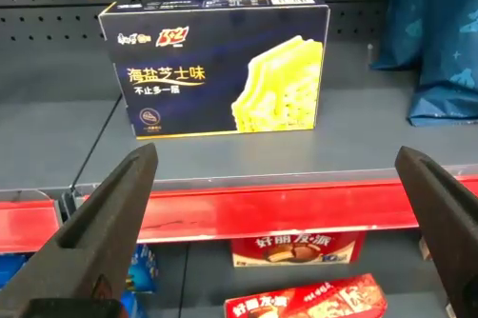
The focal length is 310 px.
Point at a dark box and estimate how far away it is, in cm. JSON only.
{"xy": [216, 58], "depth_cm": 23.0}
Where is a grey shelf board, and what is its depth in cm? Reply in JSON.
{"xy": [349, 147], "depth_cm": 25.4}
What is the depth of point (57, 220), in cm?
23.7
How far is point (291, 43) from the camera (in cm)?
22.5
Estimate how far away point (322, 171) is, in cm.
23.3
